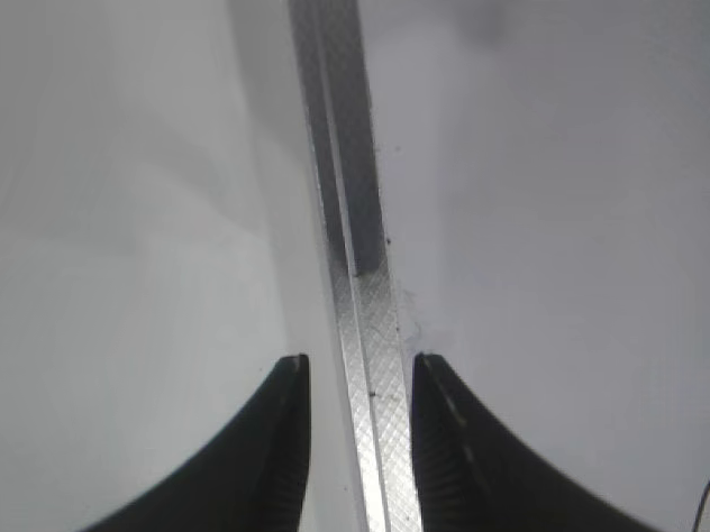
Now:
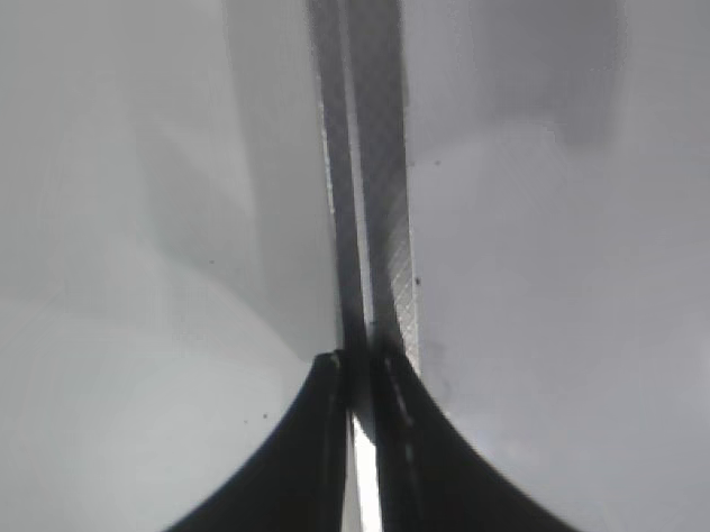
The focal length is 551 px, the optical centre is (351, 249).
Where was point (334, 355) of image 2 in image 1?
on the gripper
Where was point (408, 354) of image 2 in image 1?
[385, 314]
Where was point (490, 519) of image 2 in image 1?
on the gripper
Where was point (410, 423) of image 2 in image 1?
on the gripper
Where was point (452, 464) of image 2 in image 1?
on the gripper
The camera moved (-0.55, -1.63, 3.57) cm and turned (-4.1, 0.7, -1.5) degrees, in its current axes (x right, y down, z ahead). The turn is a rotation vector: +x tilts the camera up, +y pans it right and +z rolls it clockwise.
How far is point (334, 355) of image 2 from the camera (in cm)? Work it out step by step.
In image 1: it moves with the camera, so can't triangulate
Depth ~ 11.3 cm
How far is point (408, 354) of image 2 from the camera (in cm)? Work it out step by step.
In image 1: (385, 314)
Lens distortion: small
Without the rotation = (385, 314) rotated by (4.1, -0.7, 1.5) degrees = (377, 275)
Disparity in y = 275 - 354 = -79 px
Pixels from centre = 275 - 249 = 26 px
Depth = (focal length * move down - pixels from centre * move ahead) / disparity = (551 * (-1.63) - 26 * 3.57) / (-79) = (-898.13 - 92.82) / (-79) = -990.95 / (-79) = 12.5 cm
